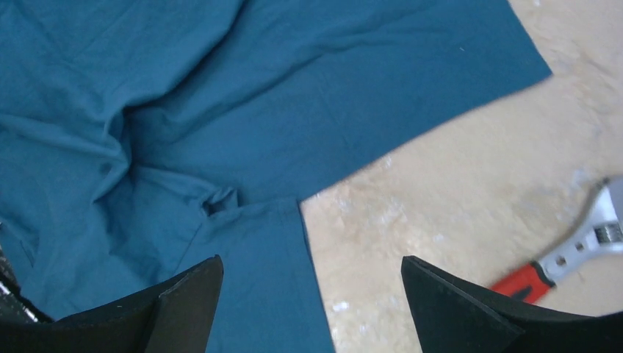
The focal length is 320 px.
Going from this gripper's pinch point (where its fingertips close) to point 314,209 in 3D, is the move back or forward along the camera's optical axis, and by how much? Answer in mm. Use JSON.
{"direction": "forward", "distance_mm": 178}

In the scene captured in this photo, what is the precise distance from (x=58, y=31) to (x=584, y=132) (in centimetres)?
56.0

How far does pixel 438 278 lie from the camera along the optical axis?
10.6 centimetres

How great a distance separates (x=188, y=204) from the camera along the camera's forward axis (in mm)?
332

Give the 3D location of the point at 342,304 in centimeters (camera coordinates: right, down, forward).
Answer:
(2.6, 12.4, 31.9)

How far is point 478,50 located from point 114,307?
348 millimetres

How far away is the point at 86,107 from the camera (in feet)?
1.050

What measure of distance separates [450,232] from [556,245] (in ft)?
0.324

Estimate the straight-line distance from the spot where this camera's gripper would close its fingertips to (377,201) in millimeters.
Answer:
184

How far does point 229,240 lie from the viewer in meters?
0.329

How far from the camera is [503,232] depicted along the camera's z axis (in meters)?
0.306

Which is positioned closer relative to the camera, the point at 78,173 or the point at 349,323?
the point at 349,323

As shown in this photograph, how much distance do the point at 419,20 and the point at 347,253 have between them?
0.797 ft

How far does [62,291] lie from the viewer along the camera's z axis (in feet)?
1.130

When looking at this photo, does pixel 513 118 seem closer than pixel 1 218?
Yes

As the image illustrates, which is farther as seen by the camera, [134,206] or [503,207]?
[134,206]

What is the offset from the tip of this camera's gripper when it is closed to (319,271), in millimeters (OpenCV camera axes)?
(4, 55, 176)

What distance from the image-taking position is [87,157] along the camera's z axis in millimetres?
344

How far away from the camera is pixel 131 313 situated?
0.244 feet

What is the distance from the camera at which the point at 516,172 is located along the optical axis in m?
0.306

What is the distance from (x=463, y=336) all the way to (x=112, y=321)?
0.088m

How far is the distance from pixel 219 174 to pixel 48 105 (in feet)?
0.708

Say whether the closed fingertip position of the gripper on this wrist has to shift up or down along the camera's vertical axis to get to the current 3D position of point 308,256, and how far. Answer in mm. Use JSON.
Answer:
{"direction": "down", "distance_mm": 40}

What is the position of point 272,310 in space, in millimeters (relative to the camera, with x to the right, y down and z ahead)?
(-45, 132, 324)

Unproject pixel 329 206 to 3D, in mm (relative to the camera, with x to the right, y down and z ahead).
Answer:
(13, 26, 323)
